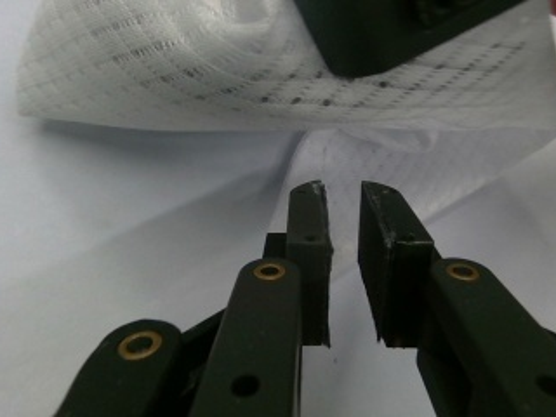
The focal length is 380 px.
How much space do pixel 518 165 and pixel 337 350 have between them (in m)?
0.121

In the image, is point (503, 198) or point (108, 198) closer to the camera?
point (108, 198)

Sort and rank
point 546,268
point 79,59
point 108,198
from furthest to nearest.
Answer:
point 546,268 > point 108,198 > point 79,59

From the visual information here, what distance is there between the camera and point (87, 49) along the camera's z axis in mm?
94

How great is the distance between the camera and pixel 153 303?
0.362ft

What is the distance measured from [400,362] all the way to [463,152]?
0.298 ft

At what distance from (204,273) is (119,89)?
0.056 metres

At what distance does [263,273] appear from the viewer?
0.068 meters

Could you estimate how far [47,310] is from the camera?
10.4 centimetres

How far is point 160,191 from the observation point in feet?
0.408

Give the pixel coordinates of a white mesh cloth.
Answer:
(195, 70)

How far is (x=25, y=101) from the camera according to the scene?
116 millimetres

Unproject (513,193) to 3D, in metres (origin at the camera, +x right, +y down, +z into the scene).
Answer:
(0.103, -0.006, 0.157)

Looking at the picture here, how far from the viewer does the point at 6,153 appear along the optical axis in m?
0.119

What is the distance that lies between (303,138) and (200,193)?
0.044 metres

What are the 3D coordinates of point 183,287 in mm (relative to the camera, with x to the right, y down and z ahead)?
(-28, 23, 114)

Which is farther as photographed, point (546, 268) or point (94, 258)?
point (546, 268)

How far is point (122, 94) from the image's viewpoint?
98 millimetres
